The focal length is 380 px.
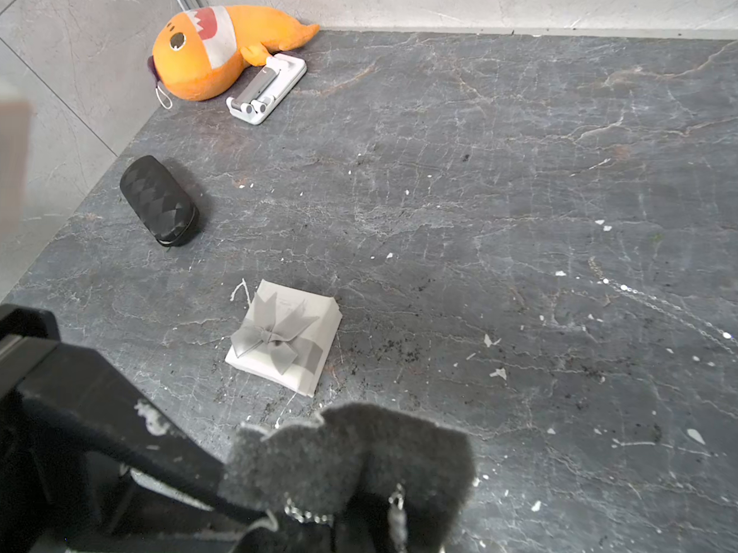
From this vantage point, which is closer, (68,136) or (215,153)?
(215,153)

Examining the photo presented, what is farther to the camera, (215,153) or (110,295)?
(215,153)

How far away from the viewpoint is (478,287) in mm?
314

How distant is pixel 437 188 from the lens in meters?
0.369

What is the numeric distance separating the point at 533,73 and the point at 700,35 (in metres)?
0.140

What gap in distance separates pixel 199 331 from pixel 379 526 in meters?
0.328

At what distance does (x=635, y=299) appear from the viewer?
28.3 cm

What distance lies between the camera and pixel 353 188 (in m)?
0.396

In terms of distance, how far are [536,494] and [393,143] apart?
0.321m

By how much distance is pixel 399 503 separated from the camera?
0.083 meters

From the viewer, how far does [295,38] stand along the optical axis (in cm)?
51.7

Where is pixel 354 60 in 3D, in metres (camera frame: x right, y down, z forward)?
(-0.022, -0.260, 0.495)

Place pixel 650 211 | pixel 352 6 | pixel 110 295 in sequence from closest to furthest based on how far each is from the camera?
pixel 650 211 → pixel 110 295 → pixel 352 6

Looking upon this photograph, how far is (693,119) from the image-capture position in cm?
34.0

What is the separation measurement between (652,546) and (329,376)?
22.2cm

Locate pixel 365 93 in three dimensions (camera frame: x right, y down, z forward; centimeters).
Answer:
(-0.8, -20.4, 45.9)

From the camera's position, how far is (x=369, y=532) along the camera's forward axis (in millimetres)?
78
